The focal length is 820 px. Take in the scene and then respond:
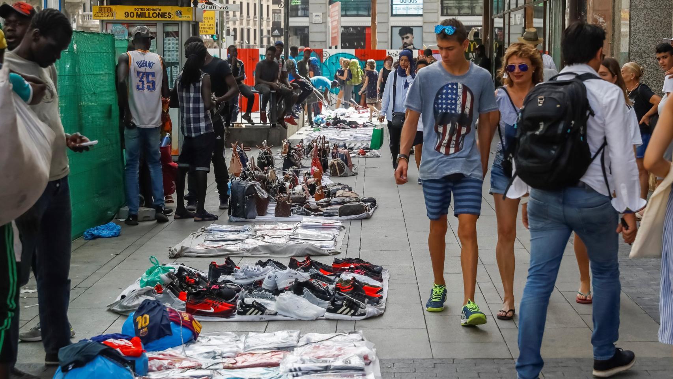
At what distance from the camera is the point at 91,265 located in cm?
726

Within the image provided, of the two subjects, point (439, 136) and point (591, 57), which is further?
point (439, 136)

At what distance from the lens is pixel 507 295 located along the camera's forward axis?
5.56 m

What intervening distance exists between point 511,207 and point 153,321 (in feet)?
7.97

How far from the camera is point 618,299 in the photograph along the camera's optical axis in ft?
14.2

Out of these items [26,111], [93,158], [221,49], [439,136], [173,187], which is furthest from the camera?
[221,49]

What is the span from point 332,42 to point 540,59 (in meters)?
28.2

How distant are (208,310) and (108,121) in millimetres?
4362

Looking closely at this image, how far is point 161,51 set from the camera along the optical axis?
41.5 ft

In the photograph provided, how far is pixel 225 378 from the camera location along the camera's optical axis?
4410mm

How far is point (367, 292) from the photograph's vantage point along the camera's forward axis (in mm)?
6113

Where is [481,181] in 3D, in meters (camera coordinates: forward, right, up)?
(5.45, 0.96, 0.06)

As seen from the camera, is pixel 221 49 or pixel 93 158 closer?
pixel 93 158

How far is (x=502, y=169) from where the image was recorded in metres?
5.48

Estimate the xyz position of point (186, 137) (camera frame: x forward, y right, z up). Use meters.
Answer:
(9.20, -1.68, 0.58)

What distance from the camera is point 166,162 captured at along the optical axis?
10.2m

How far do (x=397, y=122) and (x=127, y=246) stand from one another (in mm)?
5377

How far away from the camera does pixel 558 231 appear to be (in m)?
4.11

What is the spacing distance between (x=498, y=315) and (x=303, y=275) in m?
1.59

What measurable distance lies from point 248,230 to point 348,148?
7833 mm

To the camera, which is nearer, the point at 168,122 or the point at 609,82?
the point at 609,82

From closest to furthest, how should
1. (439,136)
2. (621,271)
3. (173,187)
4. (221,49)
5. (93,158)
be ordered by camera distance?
(439,136) → (621,271) → (93,158) → (173,187) → (221,49)

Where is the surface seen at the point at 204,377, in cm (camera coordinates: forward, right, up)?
(443, -71, -101)
